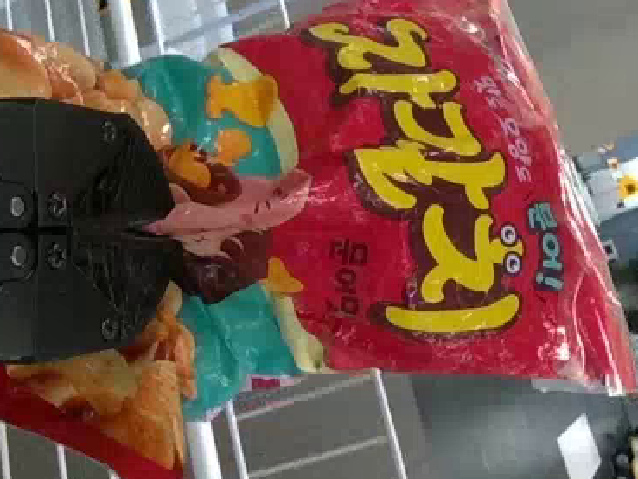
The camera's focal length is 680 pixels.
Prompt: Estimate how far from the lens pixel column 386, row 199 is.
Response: About 19 centimeters.

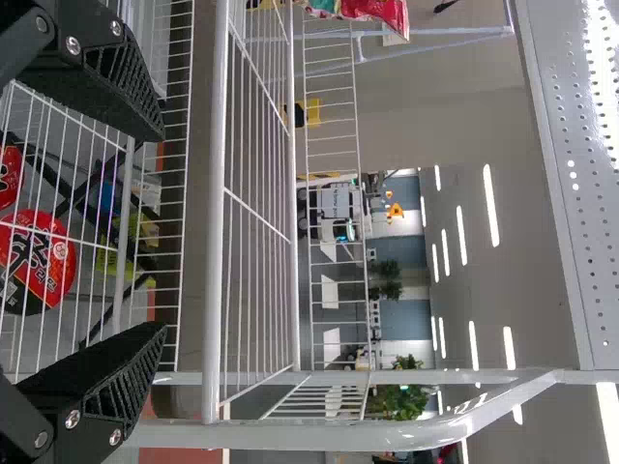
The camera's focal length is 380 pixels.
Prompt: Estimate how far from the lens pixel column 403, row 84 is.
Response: About 165 centimeters.

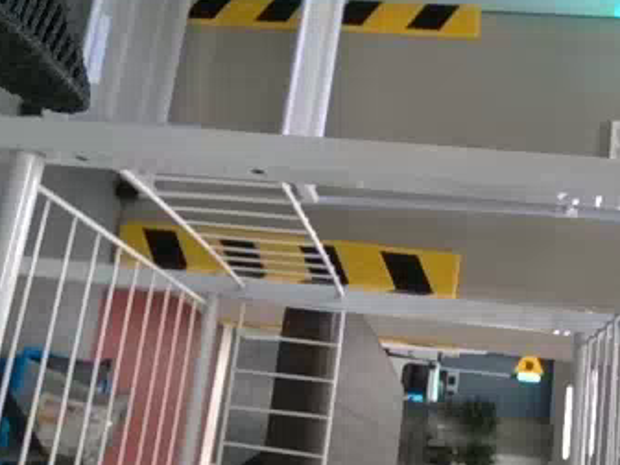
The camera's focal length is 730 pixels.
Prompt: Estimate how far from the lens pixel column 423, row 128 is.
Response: About 168 centimeters.

